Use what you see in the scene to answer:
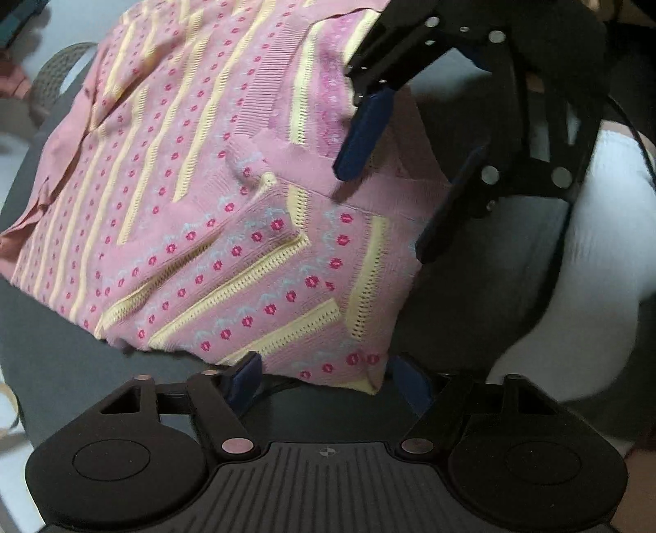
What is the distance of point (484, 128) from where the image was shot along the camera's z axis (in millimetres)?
193

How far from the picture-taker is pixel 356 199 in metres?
0.196

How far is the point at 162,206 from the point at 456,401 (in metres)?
0.257

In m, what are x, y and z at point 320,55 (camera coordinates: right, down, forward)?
(-0.008, -0.195, 0.207)

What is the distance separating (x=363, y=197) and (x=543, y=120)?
0.171 metres

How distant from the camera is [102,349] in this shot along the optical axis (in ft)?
0.783

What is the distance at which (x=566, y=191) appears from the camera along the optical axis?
0.287ft

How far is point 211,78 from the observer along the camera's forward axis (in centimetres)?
23.5

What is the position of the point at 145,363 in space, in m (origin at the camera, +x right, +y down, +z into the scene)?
(-0.161, 0.066, 0.227)

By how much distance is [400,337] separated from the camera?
19.5cm

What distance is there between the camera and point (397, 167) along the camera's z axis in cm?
19.4

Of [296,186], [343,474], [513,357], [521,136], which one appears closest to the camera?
[343,474]

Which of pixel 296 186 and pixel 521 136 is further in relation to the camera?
pixel 296 186

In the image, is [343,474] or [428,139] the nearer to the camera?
[343,474]

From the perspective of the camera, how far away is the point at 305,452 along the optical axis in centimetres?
5.9

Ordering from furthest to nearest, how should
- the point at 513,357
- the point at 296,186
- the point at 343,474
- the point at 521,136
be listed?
the point at 296,186 → the point at 513,357 → the point at 521,136 → the point at 343,474

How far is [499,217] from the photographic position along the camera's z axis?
0.187 meters

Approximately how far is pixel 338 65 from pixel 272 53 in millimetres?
80

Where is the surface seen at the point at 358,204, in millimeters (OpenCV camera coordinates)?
(18, -54, 196)

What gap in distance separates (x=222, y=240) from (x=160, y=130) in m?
0.156

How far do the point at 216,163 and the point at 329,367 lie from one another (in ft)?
0.594

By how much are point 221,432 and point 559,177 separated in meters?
0.139

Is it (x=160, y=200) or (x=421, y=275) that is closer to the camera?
(x=421, y=275)
